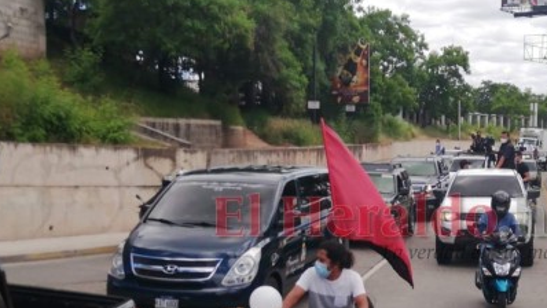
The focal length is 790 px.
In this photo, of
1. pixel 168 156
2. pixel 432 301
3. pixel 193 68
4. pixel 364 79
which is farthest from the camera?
pixel 364 79

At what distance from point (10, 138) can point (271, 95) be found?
24.2 metres

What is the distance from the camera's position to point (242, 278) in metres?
8.46

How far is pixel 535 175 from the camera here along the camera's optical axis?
90.9ft

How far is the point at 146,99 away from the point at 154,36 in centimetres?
282

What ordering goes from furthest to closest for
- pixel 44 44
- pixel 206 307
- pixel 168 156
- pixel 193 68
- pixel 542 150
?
pixel 542 150, pixel 193 68, pixel 44 44, pixel 168 156, pixel 206 307

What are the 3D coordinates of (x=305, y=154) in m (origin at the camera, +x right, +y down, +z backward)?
(1.42, 0.03, -34.73)

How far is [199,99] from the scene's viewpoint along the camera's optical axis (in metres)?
32.3

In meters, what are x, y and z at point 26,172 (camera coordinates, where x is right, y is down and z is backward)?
(-5.17, 0.39, -16.94)

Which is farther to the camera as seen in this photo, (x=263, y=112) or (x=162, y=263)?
(x=263, y=112)

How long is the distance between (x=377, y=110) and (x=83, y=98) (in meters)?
32.9

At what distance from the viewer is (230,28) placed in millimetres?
26750

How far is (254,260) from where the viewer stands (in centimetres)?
864

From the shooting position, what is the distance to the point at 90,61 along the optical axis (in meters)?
26.1

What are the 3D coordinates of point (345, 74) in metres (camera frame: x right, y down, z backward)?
(4.26, -4.66, -46.57)

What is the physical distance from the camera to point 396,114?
66.8 meters

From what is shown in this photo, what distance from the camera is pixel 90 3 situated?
29.2m

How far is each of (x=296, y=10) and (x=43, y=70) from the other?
1984 centimetres

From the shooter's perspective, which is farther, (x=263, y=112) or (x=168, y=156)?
(x=263, y=112)

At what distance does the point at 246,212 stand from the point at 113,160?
33.2 ft

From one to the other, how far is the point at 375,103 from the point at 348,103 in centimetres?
768

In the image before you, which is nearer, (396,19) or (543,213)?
(543,213)

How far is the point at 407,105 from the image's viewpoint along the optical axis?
62986mm
